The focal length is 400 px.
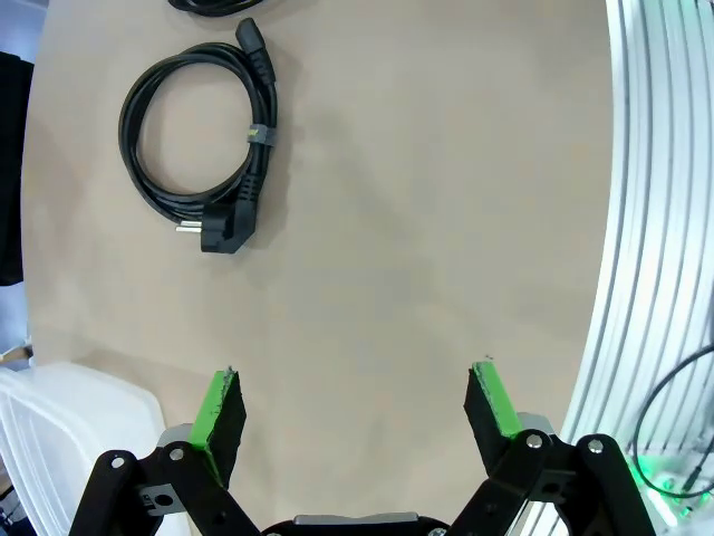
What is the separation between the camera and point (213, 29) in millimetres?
276

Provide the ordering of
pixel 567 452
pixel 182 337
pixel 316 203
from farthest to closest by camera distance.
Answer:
1. pixel 182 337
2. pixel 316 203
3. pixel 567 452

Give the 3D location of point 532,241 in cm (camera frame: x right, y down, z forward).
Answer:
(11.9, -2.2, 25.5)

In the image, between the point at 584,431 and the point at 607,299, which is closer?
the point at 607,299

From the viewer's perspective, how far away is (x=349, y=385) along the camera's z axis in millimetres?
302

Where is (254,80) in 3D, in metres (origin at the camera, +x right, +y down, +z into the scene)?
(-0.072, -0.137, 0.258)

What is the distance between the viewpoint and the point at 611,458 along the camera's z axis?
0.081m

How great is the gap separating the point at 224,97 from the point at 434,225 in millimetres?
188

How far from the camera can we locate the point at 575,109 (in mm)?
232

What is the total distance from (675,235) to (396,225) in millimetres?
335

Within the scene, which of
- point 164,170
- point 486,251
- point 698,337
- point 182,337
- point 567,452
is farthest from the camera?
point 698,337

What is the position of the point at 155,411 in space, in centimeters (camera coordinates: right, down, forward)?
(-18.9, 12.9, 33.5)

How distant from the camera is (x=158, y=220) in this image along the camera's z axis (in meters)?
0.316

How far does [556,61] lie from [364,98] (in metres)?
0.139

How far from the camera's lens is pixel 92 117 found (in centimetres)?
31.8

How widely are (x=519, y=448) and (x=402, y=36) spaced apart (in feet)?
0.865

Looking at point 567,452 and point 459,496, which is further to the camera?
point 459,496

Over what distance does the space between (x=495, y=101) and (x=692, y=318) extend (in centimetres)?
36.2

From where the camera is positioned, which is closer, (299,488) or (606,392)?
(299,488)

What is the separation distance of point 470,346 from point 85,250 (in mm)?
369

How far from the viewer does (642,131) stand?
1.111 ft

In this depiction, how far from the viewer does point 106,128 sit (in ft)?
1.035

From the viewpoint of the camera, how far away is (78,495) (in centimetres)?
39.2
